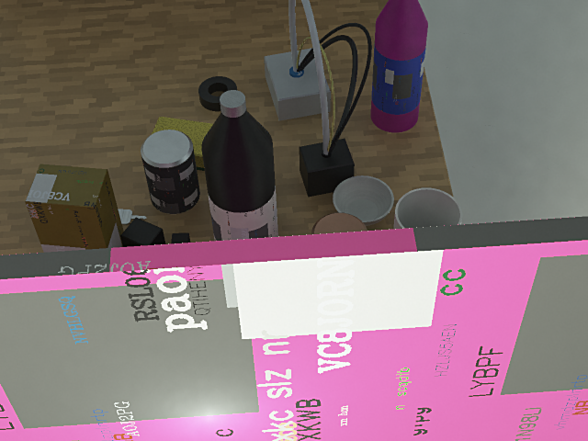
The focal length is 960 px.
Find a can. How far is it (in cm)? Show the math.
Position in the image: (171, 171)
Opposite edges: (163, 131), (179, 213)
Size in pixels = √((179 − 163)² + (213 − 131)²) = 84 px
Physical size ≈ 12.4 cm
Distance = focal length × physical size ÷ size in pixels = 960 × 12.4 ÷ 84 = 141.7 cm
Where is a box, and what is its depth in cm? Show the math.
Position in the image: (73, 209)
Opposite edges: (28, 209), (116, 203)
Size in pixels = √((116 − 28)² + (209 − 203)²) = 88 px
Physical size ≈ 11.8 cm
Distance = focal length × physical size ÷ size in pixels = 960 × 11.8 ÷ 88 = 128.7 cm
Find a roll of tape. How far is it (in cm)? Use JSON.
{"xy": [213, 87], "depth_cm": 156.9}
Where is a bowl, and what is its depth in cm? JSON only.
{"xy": [364, 198], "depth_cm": 141.9}
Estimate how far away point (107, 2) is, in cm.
173.2
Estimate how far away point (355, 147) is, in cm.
149.2
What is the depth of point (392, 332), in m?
0.704
